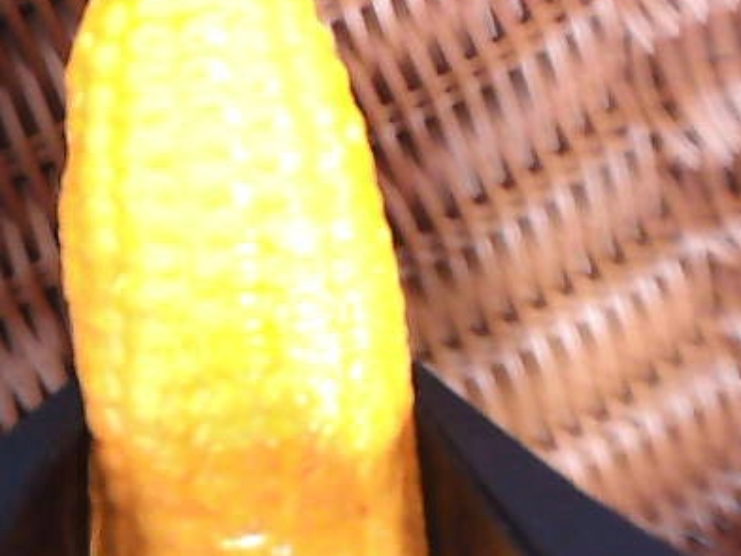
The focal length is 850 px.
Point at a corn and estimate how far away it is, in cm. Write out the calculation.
Position in the image: (230, 281)
Edge pixels: (65, 288), (394, 260)
Size in pixels = √((394 - 65)² + (288 - 260)²) = 330 px
True size ≈ 3.9 cm
Depth = focal length · true size / size in pixels = 850 · 3.9 / 330 = 10.0 cm
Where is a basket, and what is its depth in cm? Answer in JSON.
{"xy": [611, 146], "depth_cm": 15.1}
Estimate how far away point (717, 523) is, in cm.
15.2
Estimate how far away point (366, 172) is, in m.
0.10
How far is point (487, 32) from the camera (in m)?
0.15
